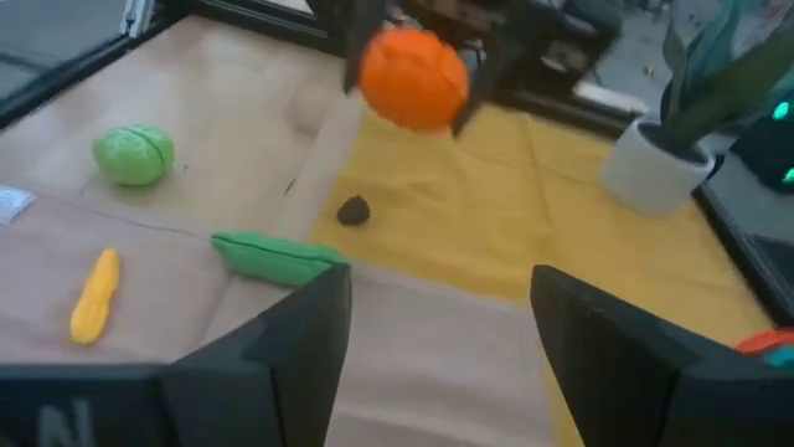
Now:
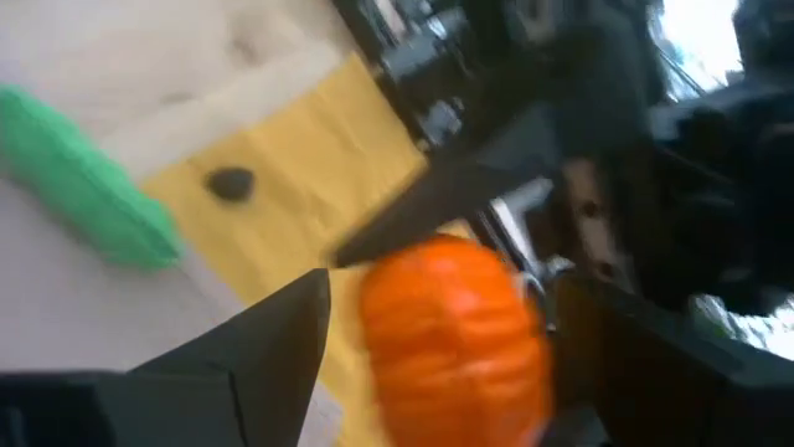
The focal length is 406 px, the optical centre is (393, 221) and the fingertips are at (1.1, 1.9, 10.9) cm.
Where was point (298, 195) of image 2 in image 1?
[403, 191]
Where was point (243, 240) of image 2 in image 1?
[386, 240]
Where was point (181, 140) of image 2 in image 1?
[308, 207]
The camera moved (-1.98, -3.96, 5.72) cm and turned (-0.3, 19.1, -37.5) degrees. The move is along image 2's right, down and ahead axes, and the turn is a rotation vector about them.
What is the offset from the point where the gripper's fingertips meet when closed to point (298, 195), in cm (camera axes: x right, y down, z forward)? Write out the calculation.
In image 1: (403, 191)
Lens distortion: small
Corrected for the turn = (403, 191) rotated by (0.3, -19.1, 37.5) degrees = (292, 156)
Disparity in y = 156 − 195 = -39 px
Pixels from centre = 156 − 221 = -65 px
Depth = (focal length × move down − pixels from centre × move ahead) ÷ disparity = (406 × (-3.96) − (-65) × 5.72) ÷ (-39) = (-1607.76 − (-371.8)) ÷ (-39) = -1235.96 ÷ (-39) = 31.7 cm
Right of the camera = (x − centre x) × depth ÷ focal length = (298 − 393) × 31.7 ÷ 406 = -7.4 cm
Down from the camera = (y − centre y) × depth ÷ focal length = (195 − 221) × 31.7 ÷ 406 = -2.0 cm
Offset = (right, down, depth) − fingertips = (-7.4, -2.0, 31.7) − (1.1, 1.9, 10.9) = (-8.5, -3.9, 20.8) cm
If I closed now, would that point be between the fingertips? no
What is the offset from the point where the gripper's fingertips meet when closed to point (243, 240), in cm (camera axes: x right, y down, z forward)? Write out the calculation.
In image 1: (386, 240)
Lens distortion: small
Corrected for the turn = (386, 240) rotated by (0.3, -19.1, 37.5) degrees = (244, 185)
Disparity in y = 185 − 240 = -55 px
Pixels from centre = 185 − 221 = -36 px
Depth = (focal length × move down − pixels from centre × move ahead) ÷ disparity = (406 × (-3.96) − (-36) × 5.72) ÷ (-55) = (-1607.76 − (-205.92)) ÷ (-55) = -1401.84 ÷ (-55) = 25.5 cm
Right of the camera = (x − centre x) × depth ÷ focal length = (243 − 393) × 25.5 ÷ 406 = -9.4 cm
Down from the camera = (y − centre y) × depth ÷ focal length = (240 − 221) × 25.5 ÷ 406 = 1.2 cm
Offset = (right, down, depth) − fingertips = (-9.4, 1.2, 25.5) − (1.1, 1.9, 10.9) = (-10.5, -0.7, 14.6) cm
If I closed now, would that point be between the fingertips? no
